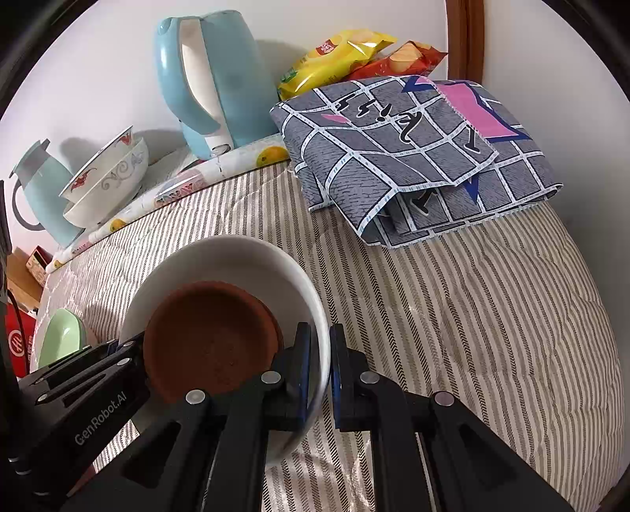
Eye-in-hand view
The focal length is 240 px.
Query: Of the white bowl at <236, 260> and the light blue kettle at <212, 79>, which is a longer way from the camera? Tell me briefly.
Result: Looks like the light blue kettle.
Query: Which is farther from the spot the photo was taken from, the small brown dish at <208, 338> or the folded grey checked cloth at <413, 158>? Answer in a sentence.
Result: It would be the folded grey checked cloth.
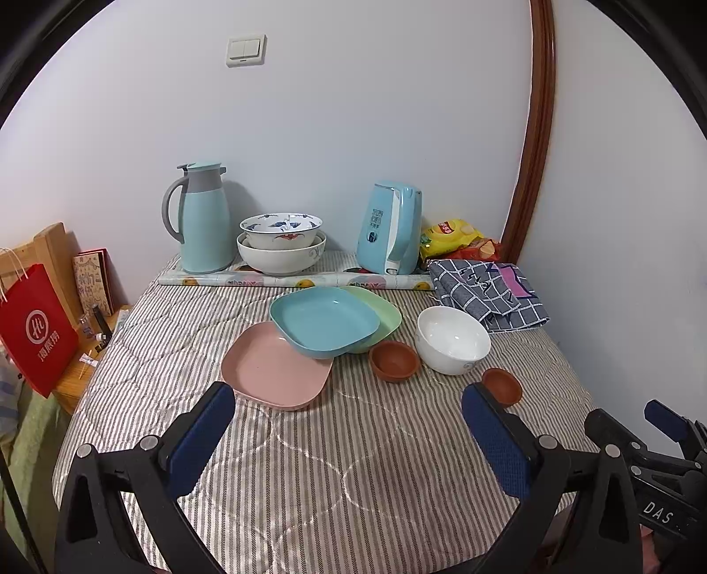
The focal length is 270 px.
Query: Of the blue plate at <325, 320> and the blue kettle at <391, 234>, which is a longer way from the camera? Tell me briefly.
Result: Looks like the blue kettle.
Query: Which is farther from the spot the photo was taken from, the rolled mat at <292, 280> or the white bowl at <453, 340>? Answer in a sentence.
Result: It would be the rolled mat.
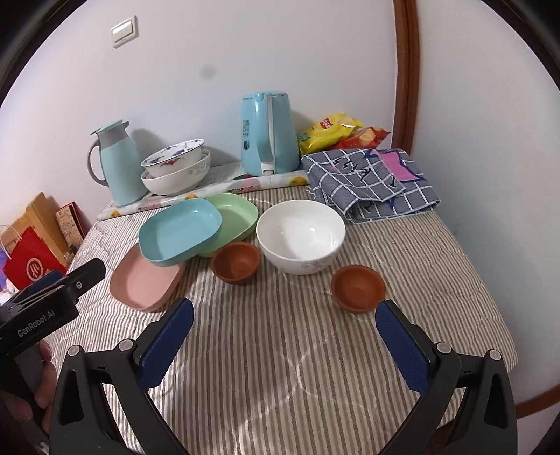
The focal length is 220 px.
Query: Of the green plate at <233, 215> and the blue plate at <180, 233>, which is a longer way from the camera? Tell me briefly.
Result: Looks like the green plate.
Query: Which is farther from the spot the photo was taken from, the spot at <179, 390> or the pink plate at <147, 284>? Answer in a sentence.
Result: It would be the pink plate at <147, 284>.
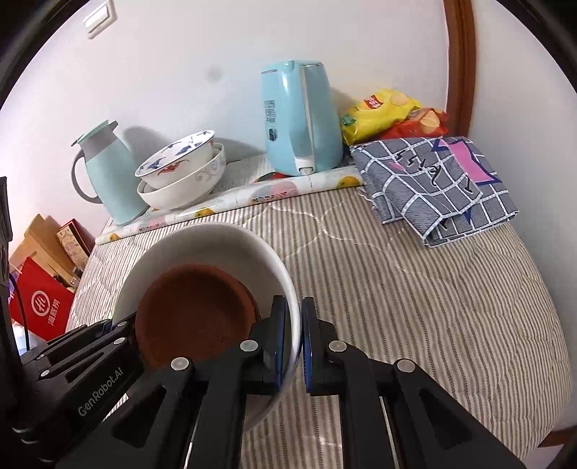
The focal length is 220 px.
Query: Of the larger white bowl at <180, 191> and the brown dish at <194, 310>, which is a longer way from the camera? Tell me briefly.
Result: Looks like the larger white bowl.
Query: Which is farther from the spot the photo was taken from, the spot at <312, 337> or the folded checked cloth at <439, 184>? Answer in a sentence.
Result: It would be the folded checked cloth at <439, 184>.
